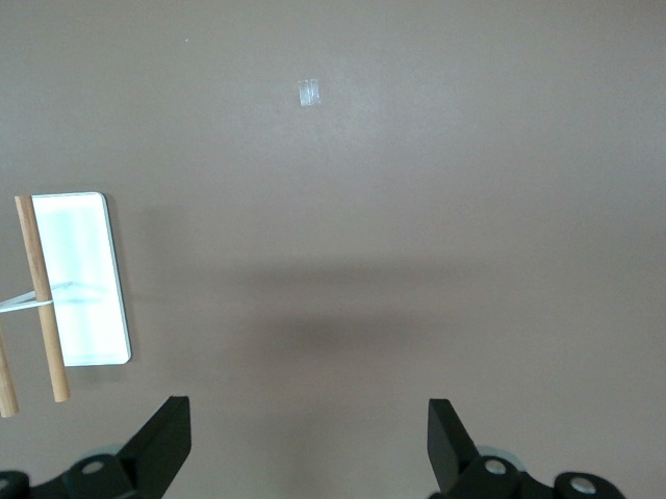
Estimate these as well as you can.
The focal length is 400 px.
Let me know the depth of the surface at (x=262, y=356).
Approximately 57 cm.
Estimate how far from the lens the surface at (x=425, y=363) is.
Approximately 56 cm.
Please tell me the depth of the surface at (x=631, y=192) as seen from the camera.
Approximately 51 cm.
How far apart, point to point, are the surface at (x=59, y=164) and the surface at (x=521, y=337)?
Approximately 66 cm.
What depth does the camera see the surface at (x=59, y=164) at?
Approximately 52 cm.
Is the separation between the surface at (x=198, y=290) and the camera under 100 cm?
Yes.
